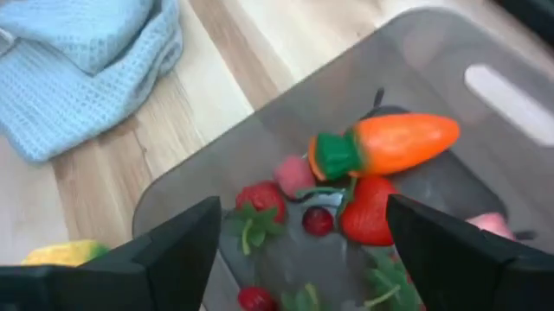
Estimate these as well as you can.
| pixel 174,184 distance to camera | 0.141 m. |
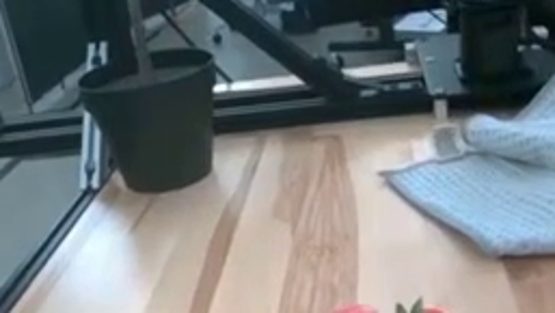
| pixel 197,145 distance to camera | 0.605 m. |
